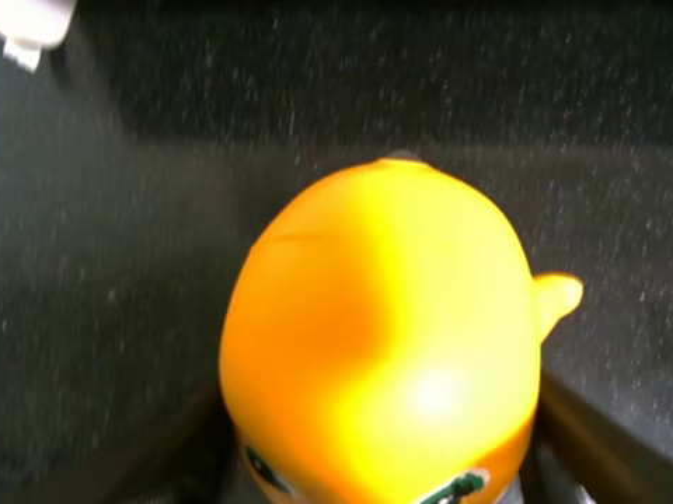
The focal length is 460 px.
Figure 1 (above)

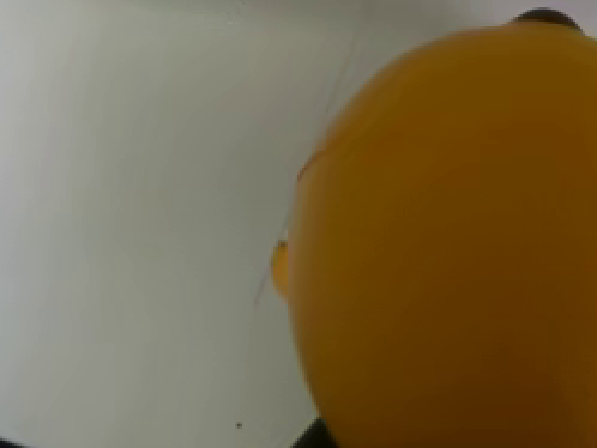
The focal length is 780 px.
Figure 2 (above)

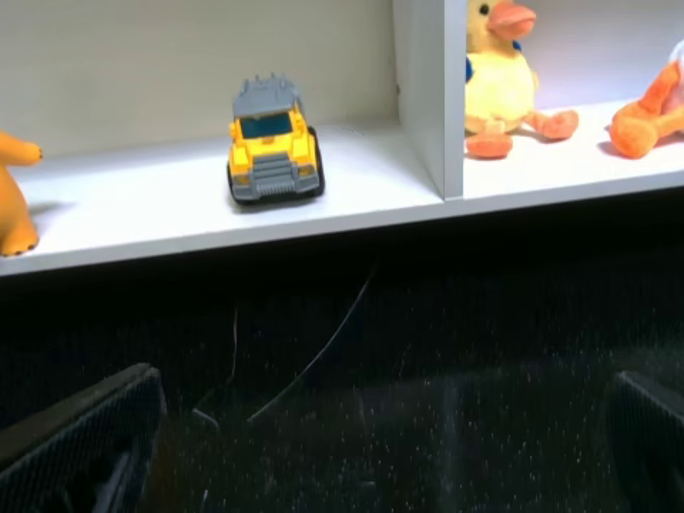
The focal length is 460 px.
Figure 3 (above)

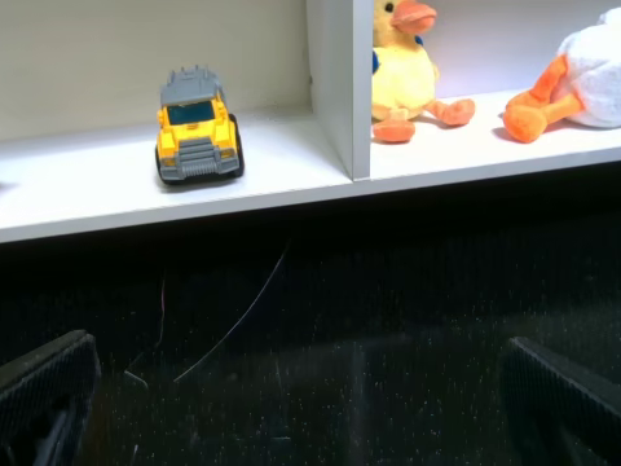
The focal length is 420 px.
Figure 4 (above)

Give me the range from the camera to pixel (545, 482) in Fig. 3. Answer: Somewhere near 9.2 in.
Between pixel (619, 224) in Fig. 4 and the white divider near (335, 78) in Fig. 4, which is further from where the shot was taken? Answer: Looks like pixel (619, 224) in Fig. 4.
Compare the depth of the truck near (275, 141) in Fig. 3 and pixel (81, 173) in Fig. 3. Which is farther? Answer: It would be pixel (81, 173) in Fig. 3.
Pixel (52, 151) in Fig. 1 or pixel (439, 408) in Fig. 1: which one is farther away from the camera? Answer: I think pixel (52, 151) in Fig. 1.
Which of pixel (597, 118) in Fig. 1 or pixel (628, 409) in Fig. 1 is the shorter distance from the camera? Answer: pixel (628, 409) in Fig. 1
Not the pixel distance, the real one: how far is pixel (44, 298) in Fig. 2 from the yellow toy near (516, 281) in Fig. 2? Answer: That's roughly 7.2 in.
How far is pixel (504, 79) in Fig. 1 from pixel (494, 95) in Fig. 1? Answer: I get 0.5 in.
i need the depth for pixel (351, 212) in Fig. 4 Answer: The depth is 18.0 in.
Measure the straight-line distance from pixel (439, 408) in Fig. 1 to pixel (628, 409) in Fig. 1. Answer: Roughly 6.3 in.
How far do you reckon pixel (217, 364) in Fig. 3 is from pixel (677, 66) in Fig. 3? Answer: Approximately 15.2 in.
